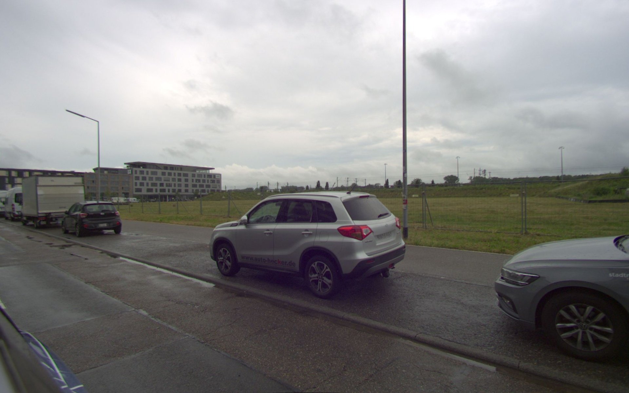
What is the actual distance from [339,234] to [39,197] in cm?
1988

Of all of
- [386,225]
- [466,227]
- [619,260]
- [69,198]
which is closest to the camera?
[619,260]

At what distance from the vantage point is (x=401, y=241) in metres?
5.39

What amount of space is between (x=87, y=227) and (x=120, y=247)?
462 cm

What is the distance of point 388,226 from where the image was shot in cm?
517

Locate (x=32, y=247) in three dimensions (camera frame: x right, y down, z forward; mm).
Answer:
(-9143, 1683, 10782)

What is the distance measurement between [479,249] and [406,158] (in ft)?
11.2

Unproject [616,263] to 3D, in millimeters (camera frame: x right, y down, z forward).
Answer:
(2804, 601, 2987)

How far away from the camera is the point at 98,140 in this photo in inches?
1146

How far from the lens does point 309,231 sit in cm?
511

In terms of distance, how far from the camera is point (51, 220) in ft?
59.9

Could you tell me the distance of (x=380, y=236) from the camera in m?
4.94

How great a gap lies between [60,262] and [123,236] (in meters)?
4.97

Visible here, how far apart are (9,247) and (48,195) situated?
8766mm

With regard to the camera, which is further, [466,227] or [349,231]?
[466,227]

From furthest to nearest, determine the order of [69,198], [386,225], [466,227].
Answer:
[69,198] → [466,227] → [386,225]

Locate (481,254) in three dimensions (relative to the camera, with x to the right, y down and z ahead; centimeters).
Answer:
(394, 133, 749)

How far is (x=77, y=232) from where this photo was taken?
45.8 feet

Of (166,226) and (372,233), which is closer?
(372,233)

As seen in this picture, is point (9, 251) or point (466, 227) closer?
point (9, 251)

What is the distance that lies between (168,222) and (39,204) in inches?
269

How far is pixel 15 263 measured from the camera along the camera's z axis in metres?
7.99

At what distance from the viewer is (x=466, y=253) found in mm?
7700
